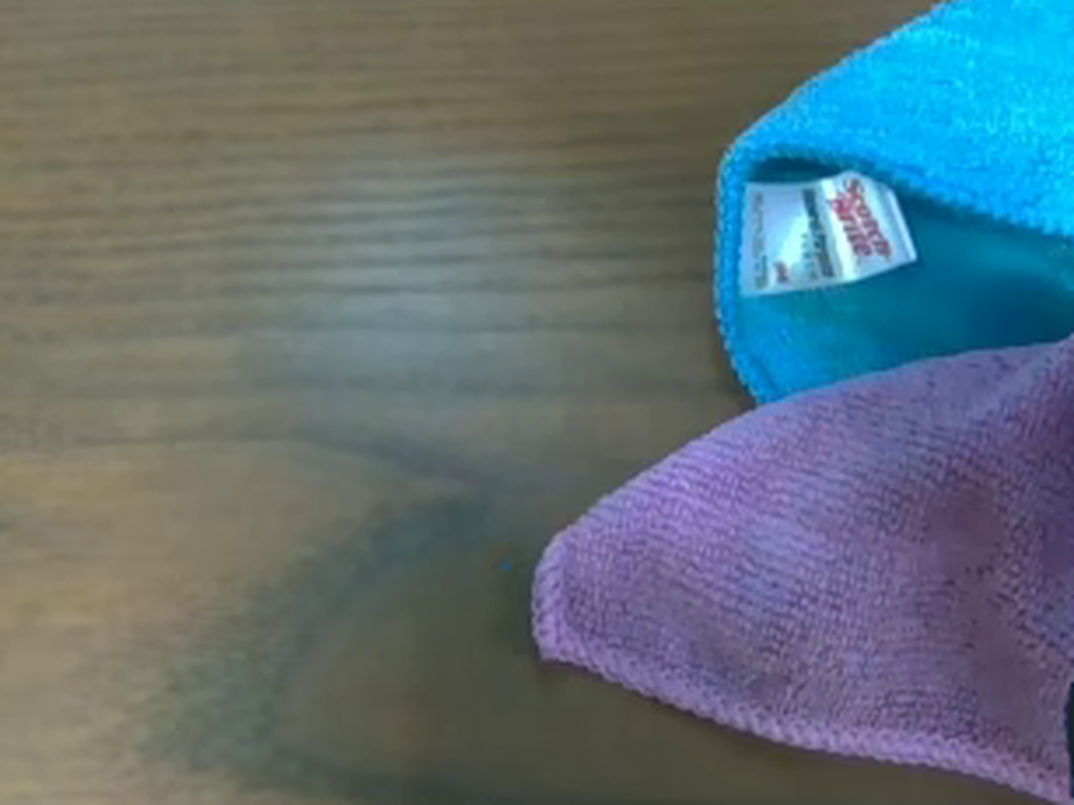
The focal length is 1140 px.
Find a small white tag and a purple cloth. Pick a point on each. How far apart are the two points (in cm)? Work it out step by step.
Small white tag: at (827, 229), depth ≈ 20.6 cm
Purple cloth: at (848, 582), depth ≈ 16.2 cm
Gap in the image plane ≈ 5.4 cm
Depth gap = 20.6 − 16.2 = 4.4 cm
Total distance = √(gap in the image plane² + depth gap²) = √(5.4² + 4.4²) = 7.0 cm
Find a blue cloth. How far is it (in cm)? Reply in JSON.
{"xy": [1065, 113], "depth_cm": 19.9}
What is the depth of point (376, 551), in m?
0.186
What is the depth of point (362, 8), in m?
0.239
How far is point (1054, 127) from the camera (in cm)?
19.6
